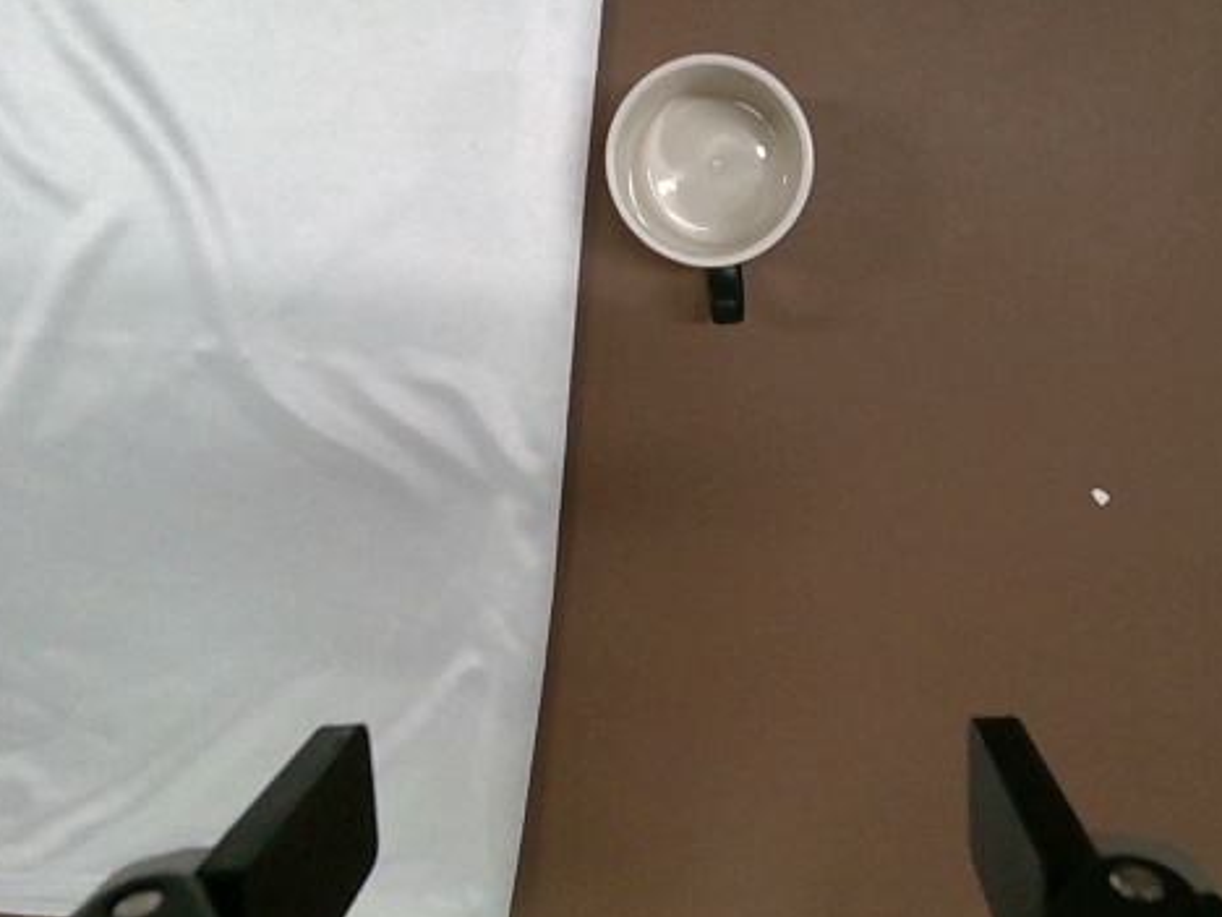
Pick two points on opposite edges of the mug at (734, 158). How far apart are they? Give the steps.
Real size ~ 10.0 cm
Opposite edges: (645, 241), (797, 101)
Size in the image = sqrt((797 - 645)**2 + (241 - 101)**2) = 207 px
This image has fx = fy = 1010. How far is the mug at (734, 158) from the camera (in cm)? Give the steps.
Depth = focal length * real size / size in the image = 1010 * 10.0 / 207 = 48.8 cm
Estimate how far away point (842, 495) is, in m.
0.57
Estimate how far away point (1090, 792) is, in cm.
59.3
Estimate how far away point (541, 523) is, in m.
0.57
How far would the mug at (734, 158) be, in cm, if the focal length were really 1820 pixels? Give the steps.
Depth = focal length * real size / size in the image = 1820 * 10.0 / 207 = 87.9 cm
